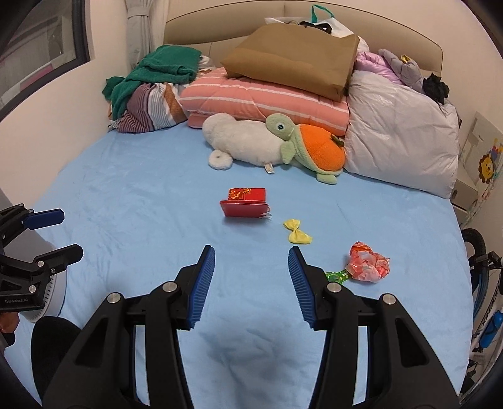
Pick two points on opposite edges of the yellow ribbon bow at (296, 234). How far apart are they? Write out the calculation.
Real size ≈ 6.4 cm
Endpoints: (286, 220), (304, 244)
Size in pixels = √((304 − 286)² + (244 − 220)²) = 30 px
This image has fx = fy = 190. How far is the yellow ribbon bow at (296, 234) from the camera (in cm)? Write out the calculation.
Depth = focal length × real size ÷ size in pixels = 190 × 6.4 ÷ 30 = 40.5 cm
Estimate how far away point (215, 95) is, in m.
0.58
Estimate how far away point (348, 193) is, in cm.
47.1
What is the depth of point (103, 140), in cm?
78.6
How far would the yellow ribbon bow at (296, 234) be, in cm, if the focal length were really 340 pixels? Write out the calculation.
Depth = focal length × real size ÷ size in pixels = 340 × 6.4 ÷ 30 = 72.5 cm
